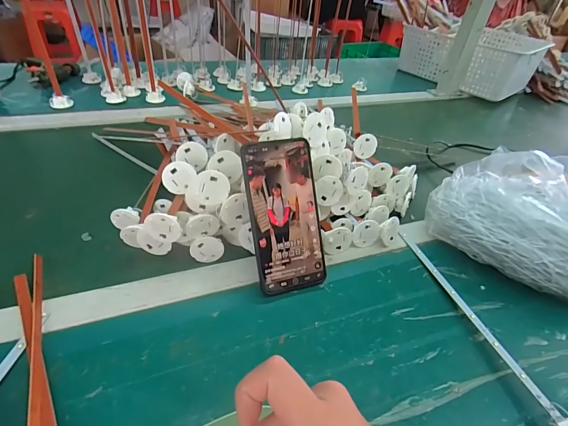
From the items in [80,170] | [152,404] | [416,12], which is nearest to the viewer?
[152,404]

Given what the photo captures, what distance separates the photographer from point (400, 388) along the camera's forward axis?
1.022 ft

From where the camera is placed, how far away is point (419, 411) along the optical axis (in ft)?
0.977

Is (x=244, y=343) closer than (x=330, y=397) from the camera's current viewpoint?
No

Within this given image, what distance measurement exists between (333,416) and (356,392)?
147mm

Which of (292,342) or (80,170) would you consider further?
(80,170)

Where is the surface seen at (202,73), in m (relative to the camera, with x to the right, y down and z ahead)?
(-0.208, -0.356, 0.860)

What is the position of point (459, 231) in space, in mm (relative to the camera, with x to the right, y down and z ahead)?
(223, 23, 429)

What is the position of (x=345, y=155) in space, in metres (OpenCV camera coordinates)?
(0.091, -0.086, 0.504)

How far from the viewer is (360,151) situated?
0.537 m

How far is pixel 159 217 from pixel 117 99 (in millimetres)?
488

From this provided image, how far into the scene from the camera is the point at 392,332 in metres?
0.353

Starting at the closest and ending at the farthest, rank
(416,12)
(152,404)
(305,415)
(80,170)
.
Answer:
(305,415)
(152,404)
(80,170)
(416,12)

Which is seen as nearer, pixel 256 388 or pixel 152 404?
pixel 256 388

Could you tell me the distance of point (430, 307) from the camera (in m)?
0.381

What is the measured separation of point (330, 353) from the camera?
32.9 cm

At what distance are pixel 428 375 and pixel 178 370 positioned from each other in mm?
235

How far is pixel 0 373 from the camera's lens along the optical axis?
283 mm

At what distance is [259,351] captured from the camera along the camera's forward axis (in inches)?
12.67

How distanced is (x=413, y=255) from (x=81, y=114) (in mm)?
643

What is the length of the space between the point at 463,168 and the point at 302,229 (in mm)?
271

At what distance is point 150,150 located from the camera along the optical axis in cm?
59.9

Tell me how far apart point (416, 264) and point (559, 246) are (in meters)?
0.157
